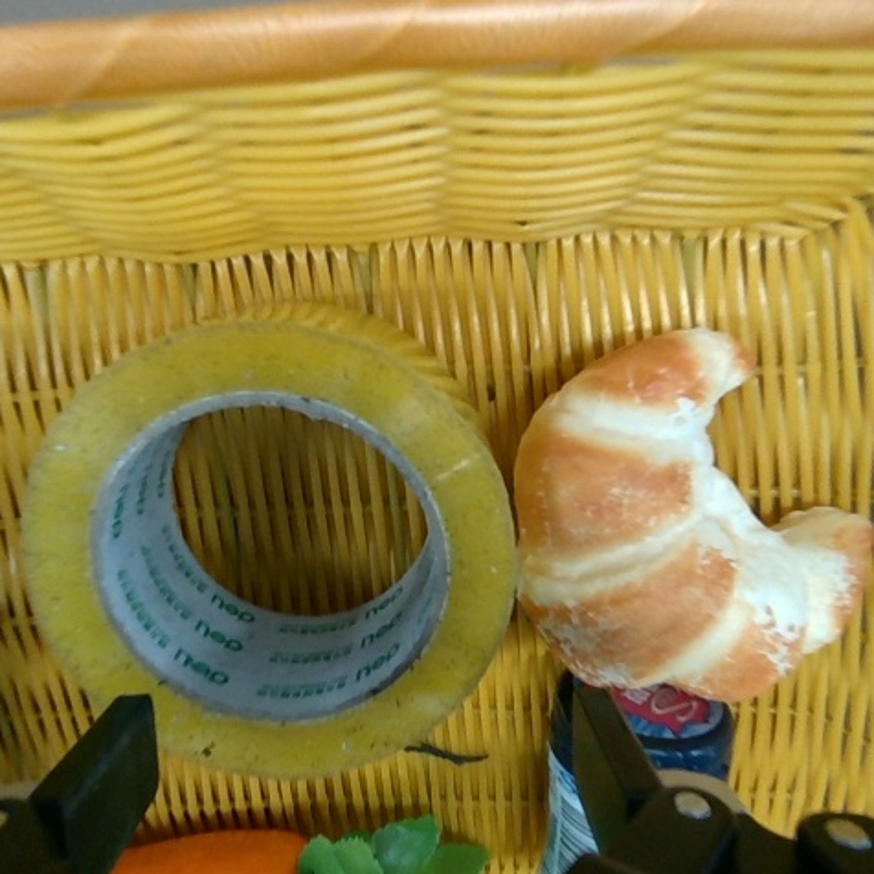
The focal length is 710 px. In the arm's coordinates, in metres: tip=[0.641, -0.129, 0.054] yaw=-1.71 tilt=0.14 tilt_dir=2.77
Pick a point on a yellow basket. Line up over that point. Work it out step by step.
Yellow basket: at (542, 184)
Spot straight below the gripper: (370, 670)
Error right in the image ≈ 0.040 m
Error up in the image ≈ 0.115 m
Image right, in the arm's axes = (cos(yaw), sin(yaw)) = (cos(-1.71), sin(-1.71)) = (-0.139, -0.990)
Image up, in the arm's axes = (-sin(yaw), cos(yaw)) = (0.990, -0.139)
Move = error right × image right + error up × image up = 0.040 × (-0.139, -0.990) + 0.115 × (0.990, -0.139) = (0.108, -0.056) m
Goal = tip + move = (0.641, -0.129) + (0.108, -0.056) = (0.749, -0.185) m
Distance to move = √(0.108² + (-0.056)²) = 0.122 m
Already lined up (within 0.02 m)? 0.122 ≥ 0.02, so no
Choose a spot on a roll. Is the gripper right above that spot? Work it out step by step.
Roll: at (265, 693)
Spot straight below the gripper: (370, 670)
Error right in the image ≈ -0.027 m
Error up in the image ≈ -0.008 m
Image right, in the arm's axes = (cos(yaw), sin(yaw)) = (cos(-1.71), sin(-1.71)) = (-0.139, -0.990)
Image up, in the arm's axes = (-sin(yaw), cos(yaw)) = (0.990, -0.139)
Move = error right × image right + error up × image up = -0.027 × (-0.139, -0.990) + (-0.008) × (0.990, -0.139) = (-0.004, 0.028) m
Goal = tip + move = (0.641, -0.129) + (-0.004, 0.028) = (0.637, -0.101) m
Distance to move = √((-0.004)² + 0.028²) = 0.028 m
Lined up (within 0.02 m)? 0.028 ≥ 0.02, so no
